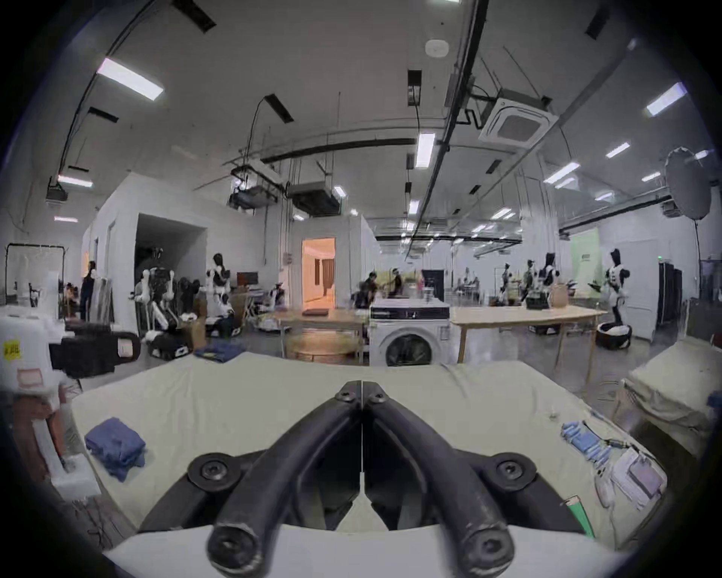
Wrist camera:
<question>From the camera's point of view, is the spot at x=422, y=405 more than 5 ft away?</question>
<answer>nope</answer>
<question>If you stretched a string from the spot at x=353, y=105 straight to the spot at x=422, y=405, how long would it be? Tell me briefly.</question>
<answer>About 19.0 ft.</answer>
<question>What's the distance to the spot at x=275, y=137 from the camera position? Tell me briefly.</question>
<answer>Its depth is about 16.0 ft.</answer>
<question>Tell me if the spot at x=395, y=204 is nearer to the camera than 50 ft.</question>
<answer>yep</answer>
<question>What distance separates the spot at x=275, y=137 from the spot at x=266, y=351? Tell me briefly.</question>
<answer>About 19.1 ft, straight-line.</answer>
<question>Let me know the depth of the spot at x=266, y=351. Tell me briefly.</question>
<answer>Estimated at 9.3 ft.</answer>
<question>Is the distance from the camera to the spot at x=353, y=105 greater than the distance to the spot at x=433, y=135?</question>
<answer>yep</answer>
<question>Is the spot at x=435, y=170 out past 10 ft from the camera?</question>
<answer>yep</answer>
